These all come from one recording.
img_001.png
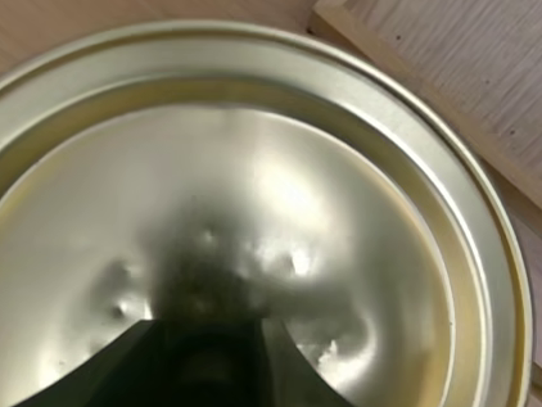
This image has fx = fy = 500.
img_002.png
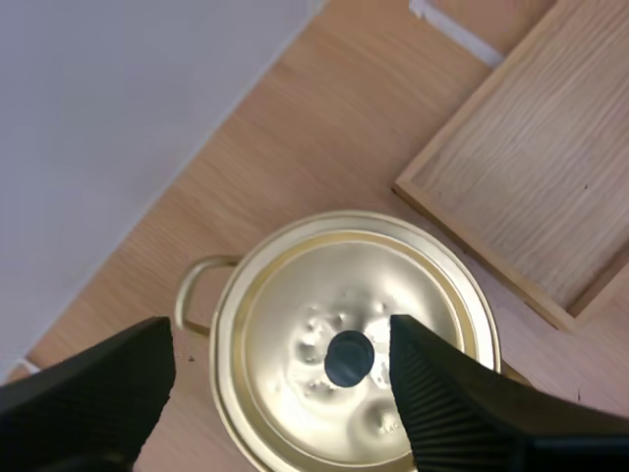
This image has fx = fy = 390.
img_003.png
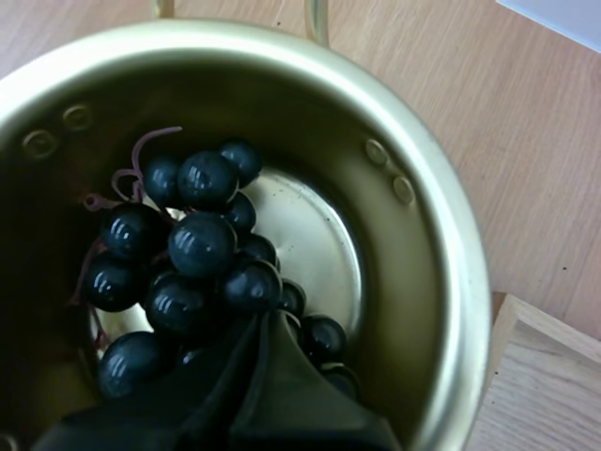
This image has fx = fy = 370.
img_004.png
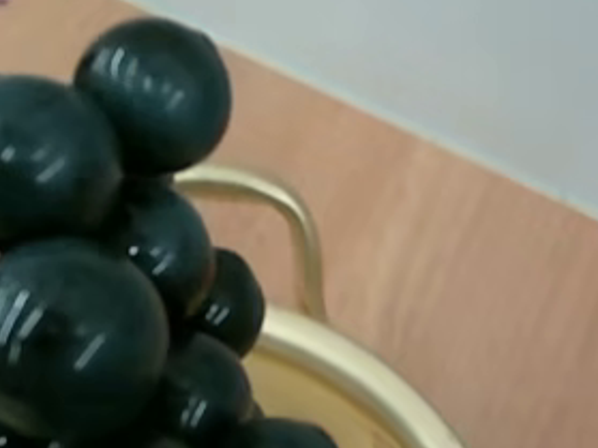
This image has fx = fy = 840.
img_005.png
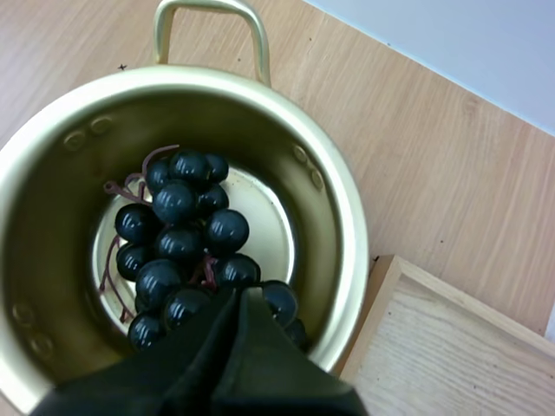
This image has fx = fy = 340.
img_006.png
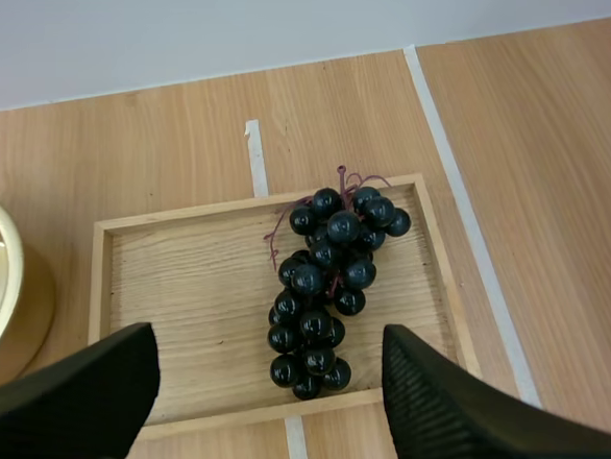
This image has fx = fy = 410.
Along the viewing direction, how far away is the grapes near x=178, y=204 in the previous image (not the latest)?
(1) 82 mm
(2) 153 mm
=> 2
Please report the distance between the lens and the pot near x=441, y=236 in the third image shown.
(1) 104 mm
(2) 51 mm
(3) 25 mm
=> 1
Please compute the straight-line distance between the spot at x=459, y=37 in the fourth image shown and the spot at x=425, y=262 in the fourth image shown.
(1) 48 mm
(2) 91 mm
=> 2
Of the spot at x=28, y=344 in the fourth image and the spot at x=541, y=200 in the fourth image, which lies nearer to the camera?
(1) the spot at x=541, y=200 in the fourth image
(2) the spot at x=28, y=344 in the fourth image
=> 2
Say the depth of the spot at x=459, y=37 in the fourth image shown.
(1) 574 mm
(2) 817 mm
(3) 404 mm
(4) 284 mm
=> 4
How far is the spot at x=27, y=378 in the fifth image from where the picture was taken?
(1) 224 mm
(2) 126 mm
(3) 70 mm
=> 2
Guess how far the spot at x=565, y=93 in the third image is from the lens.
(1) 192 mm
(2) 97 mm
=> 1
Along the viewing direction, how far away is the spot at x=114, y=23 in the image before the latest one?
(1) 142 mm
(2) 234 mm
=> 2
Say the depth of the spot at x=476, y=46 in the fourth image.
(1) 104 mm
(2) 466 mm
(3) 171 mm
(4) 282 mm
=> 4
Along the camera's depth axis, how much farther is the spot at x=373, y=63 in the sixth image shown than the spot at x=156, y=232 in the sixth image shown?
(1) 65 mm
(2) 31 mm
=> 1
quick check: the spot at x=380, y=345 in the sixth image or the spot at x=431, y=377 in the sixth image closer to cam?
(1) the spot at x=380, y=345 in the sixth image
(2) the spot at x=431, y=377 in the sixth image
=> 2
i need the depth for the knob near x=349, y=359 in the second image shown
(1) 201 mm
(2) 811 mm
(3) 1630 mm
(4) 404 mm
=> 1
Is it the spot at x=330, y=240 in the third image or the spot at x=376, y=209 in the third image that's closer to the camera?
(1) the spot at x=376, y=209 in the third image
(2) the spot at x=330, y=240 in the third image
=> 1
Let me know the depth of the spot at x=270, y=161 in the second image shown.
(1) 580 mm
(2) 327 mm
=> 2
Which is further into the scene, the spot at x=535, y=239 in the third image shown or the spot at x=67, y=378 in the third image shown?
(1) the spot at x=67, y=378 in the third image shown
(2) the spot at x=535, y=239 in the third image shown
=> 2
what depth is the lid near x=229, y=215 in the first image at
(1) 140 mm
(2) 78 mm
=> 1
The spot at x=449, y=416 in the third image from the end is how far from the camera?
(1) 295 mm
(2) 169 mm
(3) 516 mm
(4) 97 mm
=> 1
